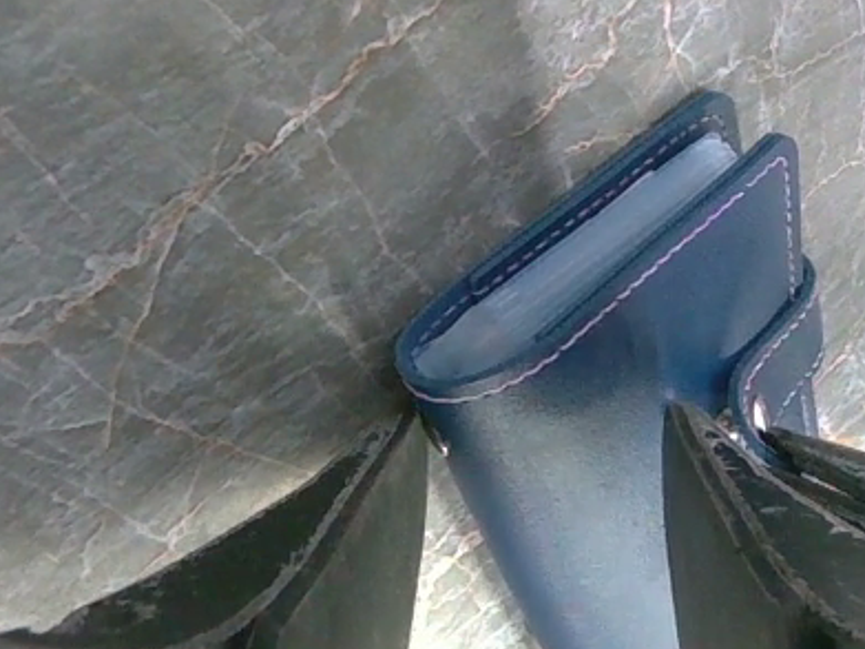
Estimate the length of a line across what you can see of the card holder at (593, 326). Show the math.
Physical size: about 7.8 cm
Edge pixels: (485, 537), (812, 273)
Apparent size = sqrt((812 - 485)^2 + (537 - 273)^2) = 420 px
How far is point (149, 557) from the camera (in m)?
0.130
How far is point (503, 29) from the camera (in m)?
0.133
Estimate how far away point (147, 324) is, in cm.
11.6
